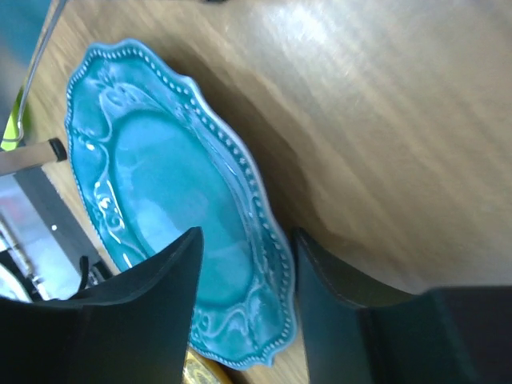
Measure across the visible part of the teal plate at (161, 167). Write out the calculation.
True span ≈ 17.9 cm
Edge pixels: (94, 44), (264, 363)
Span in the image = √((264 − 94)² + (363 − 44)²) = 361 px
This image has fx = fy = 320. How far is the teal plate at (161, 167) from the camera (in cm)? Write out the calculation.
Depth = focal length × true span / span in the image = 320 × 17.9 / 361 = 15.9 cm
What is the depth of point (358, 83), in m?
0.107
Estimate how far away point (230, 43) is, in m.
0.134
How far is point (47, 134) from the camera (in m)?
0.316
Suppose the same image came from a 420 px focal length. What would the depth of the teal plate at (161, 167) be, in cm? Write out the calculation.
Depth = focal length × true span / span in the image = 420 × 17.9 / 361 = 20.8 cm
